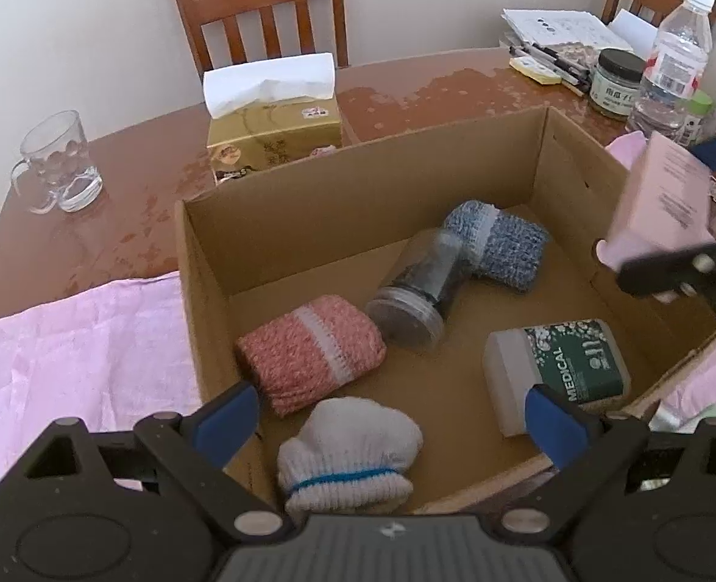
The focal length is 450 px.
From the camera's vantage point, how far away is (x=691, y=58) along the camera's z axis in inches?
12.19

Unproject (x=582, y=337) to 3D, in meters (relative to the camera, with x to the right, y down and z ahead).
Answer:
(0.140, 0.030, 0.261)

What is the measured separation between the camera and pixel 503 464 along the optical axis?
0.855 ft

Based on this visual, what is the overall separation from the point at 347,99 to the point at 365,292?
300mm

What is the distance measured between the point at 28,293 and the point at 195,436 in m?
0.41

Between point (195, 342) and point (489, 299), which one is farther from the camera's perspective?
point (489, 299)

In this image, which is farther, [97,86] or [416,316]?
[97,86]

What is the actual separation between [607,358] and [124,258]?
0.41 meters

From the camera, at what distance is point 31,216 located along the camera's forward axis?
450 mm

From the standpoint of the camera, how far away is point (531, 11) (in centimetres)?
97.3

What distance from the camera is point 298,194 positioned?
29.8 cm

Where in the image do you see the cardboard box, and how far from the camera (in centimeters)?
(373, 189), 31.9 centimeters

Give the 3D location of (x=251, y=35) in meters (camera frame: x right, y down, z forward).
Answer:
(-0.254, -0.583, 0.907)

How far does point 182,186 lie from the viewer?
1.472 ft

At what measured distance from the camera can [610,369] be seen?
24.7 centimetres

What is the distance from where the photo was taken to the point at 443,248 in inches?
12.35

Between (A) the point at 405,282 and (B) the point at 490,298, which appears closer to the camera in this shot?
(A) the point at 405,282

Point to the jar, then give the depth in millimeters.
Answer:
[416, 287], 284 millimeters

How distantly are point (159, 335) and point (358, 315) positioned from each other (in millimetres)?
161
